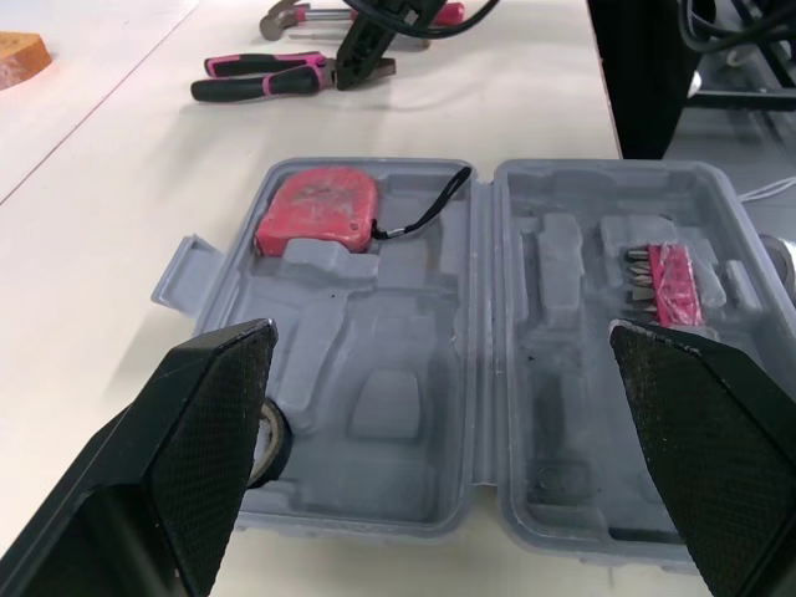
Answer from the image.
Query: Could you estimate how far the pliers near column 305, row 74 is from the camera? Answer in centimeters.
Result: The camera is 36.0cm from the pliers near column 305, row 74.
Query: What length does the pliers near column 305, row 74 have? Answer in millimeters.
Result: I make the pliers near column 305, row 74 about 104mm.
